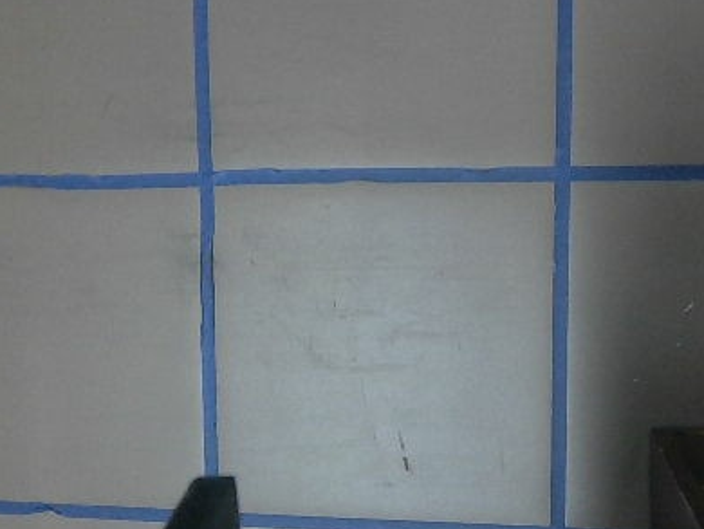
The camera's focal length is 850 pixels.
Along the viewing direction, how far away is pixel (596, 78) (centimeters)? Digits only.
52.1
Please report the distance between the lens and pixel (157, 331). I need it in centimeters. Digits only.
59.9
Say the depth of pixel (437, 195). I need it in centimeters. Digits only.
54.9
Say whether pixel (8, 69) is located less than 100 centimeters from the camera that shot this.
Yep.
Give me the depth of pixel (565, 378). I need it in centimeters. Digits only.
53.7
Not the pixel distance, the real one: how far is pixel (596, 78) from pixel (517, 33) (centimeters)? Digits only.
5.8
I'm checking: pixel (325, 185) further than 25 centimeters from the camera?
Yep.
